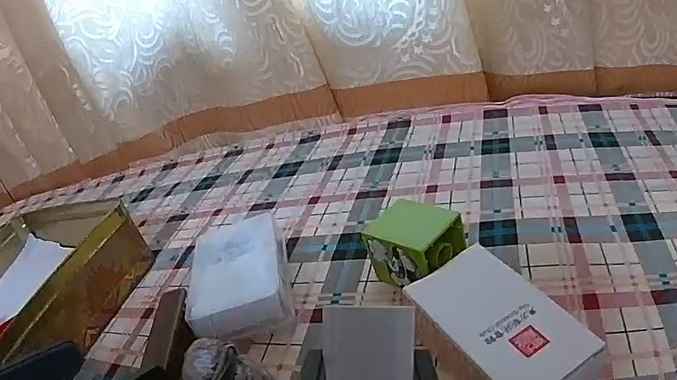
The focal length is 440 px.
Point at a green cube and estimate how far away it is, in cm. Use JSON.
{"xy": [412, 238], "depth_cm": 19.9}
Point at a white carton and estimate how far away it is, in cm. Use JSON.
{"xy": [516, 349], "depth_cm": 14.5}
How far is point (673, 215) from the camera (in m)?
0.209
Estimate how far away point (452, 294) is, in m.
0.174
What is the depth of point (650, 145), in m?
0.269
